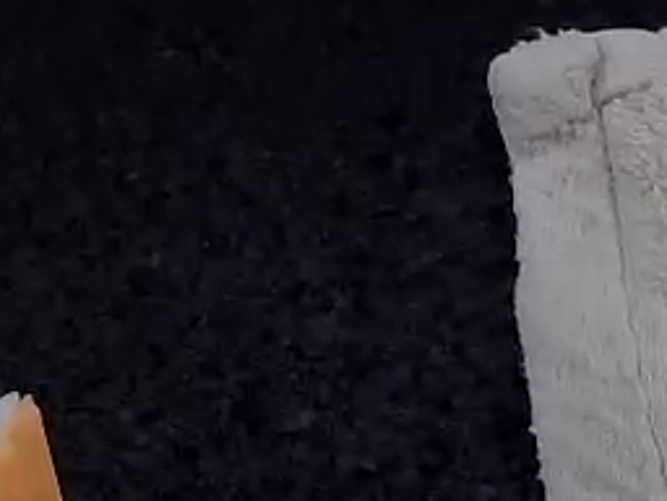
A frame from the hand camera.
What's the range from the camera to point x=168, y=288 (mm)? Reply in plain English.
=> The range from the camera to point x=168, y=288 is 162 mm.
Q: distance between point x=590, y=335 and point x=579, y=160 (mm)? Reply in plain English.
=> Between point x=590, y=335 and point x=579, y=160, the distance is 23 mm.
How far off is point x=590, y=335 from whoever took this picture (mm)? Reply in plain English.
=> Point x=590, y=335 lies at roughly 150 mm from the camera.
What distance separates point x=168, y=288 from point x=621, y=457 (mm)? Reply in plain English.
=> The distance from point x=168, y=288 to point x=621, y=457 is 54 mm.
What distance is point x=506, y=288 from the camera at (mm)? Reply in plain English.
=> The z-distance from the camera to point x=506, y=288 is 158 mm.
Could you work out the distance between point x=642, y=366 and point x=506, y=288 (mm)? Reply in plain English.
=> The distance of point x=642, y=366 from point x=506, y=288 is about 19 mm.
